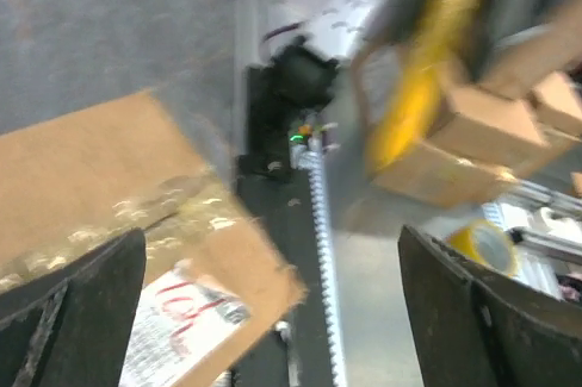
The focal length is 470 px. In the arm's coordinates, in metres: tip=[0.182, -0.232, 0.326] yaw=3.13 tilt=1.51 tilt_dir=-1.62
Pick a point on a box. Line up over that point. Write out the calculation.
Box: at (8, 199)
Spot straight below the gripper: (163, 351)
Gap right in the picture ≈ -0.097 m
Gap up in the picture ≈ 0.069 m
Picture right, in the arm's axes = (cos(yaw), sin(yaw)) = (cos(3.13), sin(3.13)) = (-1.000, 0.012)
Picture up, in the arm's axes = (-sin(yaw), cos(yaw)) = (-0.012, -1.000)
Move = gap right × picture right + gap up × picture up = -0.097 × (-1.000, 0.012) + 0.069 × (-0.012, -1.000) = (0.096, -0.070) m
Target = tip + move = (0.182, -0.232) + (0.096, -0.070) = (0.278, -0.302) m
Length of the move = √(0.096² + (-0.070)²) = 0.119 m
Lined up before moving (within 0.02 m)? 0.119 ≥ 0.02, so no
